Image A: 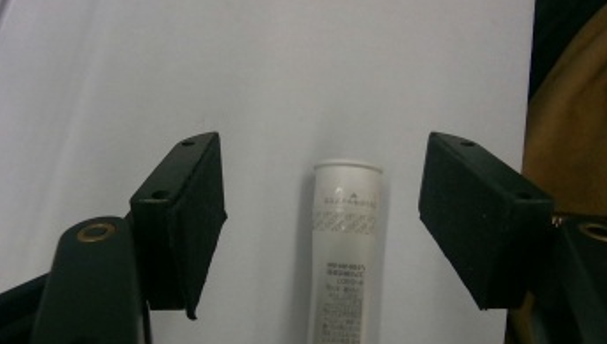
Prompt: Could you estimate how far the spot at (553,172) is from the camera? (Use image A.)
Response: Close to 7.8 inches.

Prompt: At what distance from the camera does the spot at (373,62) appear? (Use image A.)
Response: Estimated at 6.9 inches.

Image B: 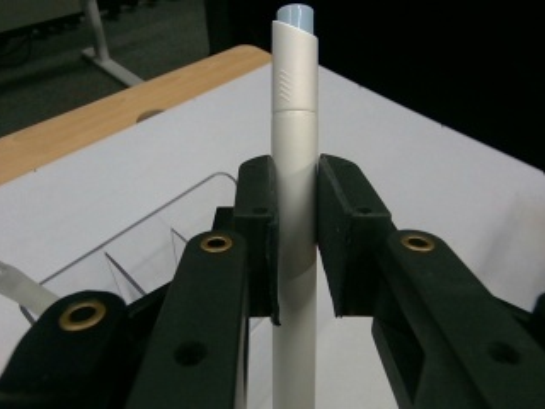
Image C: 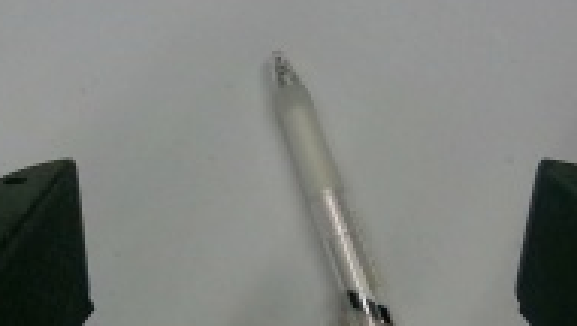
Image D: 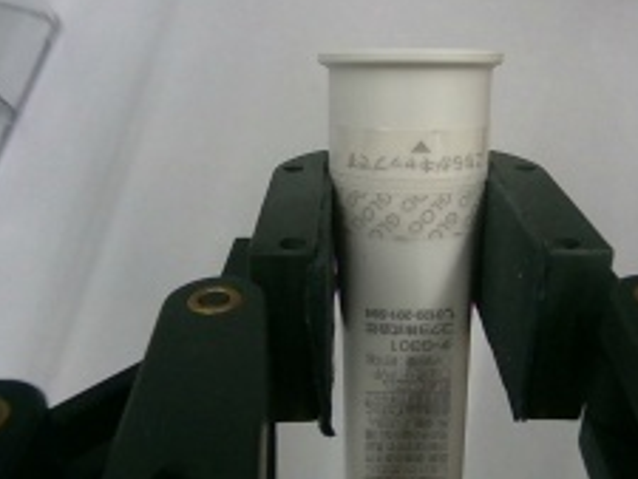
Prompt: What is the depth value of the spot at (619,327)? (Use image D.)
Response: Maybe 2.8 inches.

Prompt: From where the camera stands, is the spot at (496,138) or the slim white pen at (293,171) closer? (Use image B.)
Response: The slim white pen at (293,171), it seems.

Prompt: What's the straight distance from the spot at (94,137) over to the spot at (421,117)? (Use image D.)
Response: Close to 6.4 inches.

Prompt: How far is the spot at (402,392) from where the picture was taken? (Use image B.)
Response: Maybe 2.8 inches.

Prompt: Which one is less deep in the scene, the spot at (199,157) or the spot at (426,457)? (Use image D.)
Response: The spot at (426,457), by the look of it.

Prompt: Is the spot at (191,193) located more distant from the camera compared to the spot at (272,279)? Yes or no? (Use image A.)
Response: No

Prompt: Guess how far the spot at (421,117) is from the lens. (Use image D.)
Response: I'd estimate 3.4 inches.

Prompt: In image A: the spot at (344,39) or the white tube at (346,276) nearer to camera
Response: I'd say the white tube at (346,276).

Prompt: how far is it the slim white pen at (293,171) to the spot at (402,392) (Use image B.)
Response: Estimated: 2.1 inches.

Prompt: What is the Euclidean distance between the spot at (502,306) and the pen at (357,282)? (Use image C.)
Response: 1.7 inches

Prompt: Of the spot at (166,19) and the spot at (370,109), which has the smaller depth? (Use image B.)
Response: It's the spot at (370,109).

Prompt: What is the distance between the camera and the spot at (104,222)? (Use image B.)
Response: Around 12.8 inches.

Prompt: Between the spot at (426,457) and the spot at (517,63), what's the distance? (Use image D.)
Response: 6.5 inches

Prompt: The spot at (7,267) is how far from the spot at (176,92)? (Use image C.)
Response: Somewhere around 5.7 inches.

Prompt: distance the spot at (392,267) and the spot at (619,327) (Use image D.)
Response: About 1.3 inches apart.

